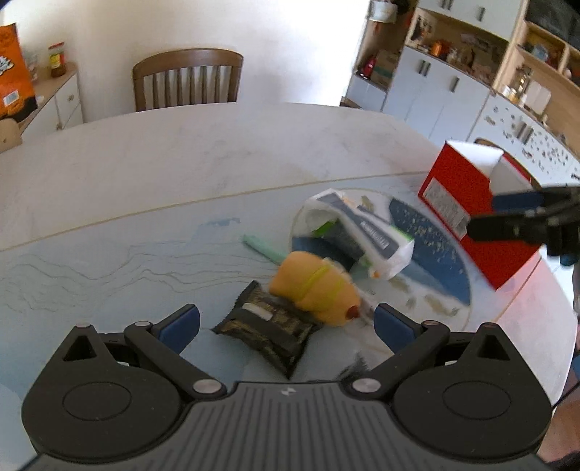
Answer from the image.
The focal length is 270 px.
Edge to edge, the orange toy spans 4 cm.
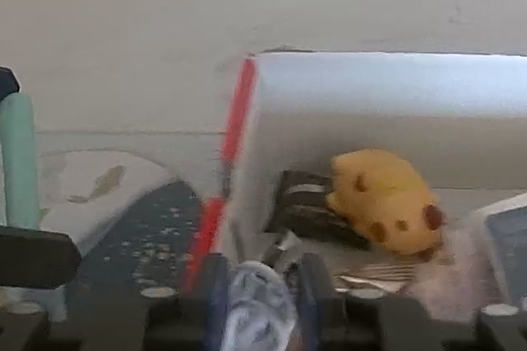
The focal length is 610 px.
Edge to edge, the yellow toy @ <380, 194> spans 5 cm.
